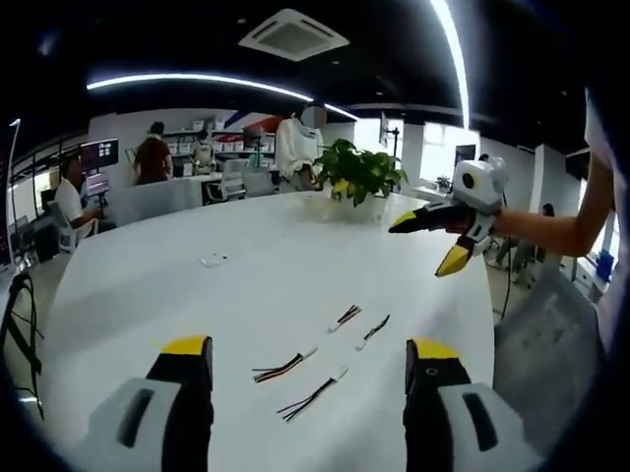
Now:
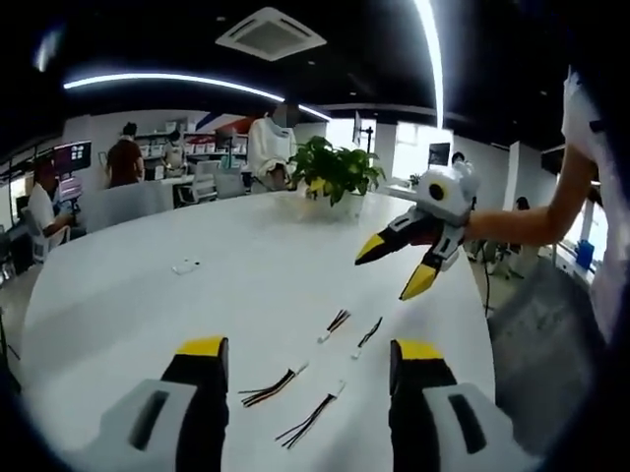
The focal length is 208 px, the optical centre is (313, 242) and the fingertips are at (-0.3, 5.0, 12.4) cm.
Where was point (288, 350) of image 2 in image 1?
[299, 336]
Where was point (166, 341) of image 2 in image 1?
[187, 327]
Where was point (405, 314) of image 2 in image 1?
[413, 314]
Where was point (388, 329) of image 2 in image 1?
[395, 327]
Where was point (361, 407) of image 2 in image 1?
[359, 393]
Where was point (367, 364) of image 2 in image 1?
[370, 355]
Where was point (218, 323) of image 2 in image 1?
[238, 311]
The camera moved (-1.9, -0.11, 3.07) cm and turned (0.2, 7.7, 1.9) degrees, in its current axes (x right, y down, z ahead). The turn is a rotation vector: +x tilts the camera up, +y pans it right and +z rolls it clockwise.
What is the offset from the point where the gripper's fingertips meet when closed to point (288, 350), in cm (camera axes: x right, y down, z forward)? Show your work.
In image 1: (299, 336)
Lens distortion: too large to triangulate
Depth ≈ 24.5 cm
Right of the camera ≈ -3.3 cm
Down from the camera ≈ 14.0 cm
From the fingertips = (right, down, depth) - fingertips = (-3.3, 14.0, 24.5) - (-0.3, 5.0, 12.4) = (-3.0, 9.0, 12.1) cm
Is that point where the fingertips would close? no
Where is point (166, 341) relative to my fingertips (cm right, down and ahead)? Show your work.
In image 1: (187, 327)
Lens distortion: too large to triangulate
Depth ≈ 21.3 cm
Right of the camera ≈ -20.6 cm
Down from the camera ≈ 13.9 cm
From the fingertips = (right, down, depth) - fingertips = (-20.6, 13.9, 21.3) - (-0.3, 5.0, 12.4) = (-20.3, 8.9, 8.9) cm
Is that point where the fingertips would close? no
